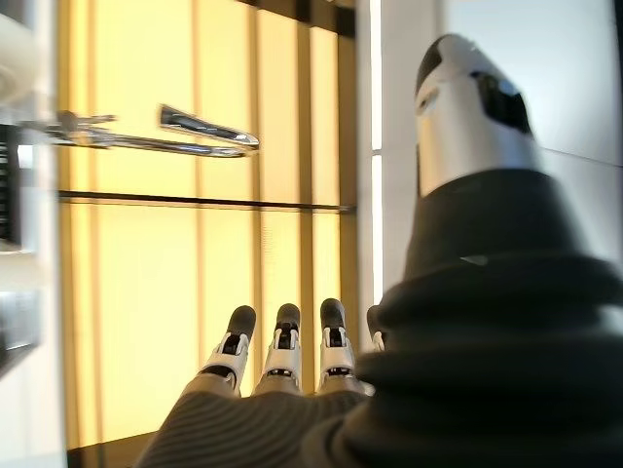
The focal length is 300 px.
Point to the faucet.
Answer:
(182, 121)

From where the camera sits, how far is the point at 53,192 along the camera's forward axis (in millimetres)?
582

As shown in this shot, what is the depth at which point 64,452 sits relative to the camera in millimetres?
599

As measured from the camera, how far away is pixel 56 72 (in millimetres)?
588

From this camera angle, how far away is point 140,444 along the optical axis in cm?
64.4

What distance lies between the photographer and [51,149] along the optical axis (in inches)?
22.75
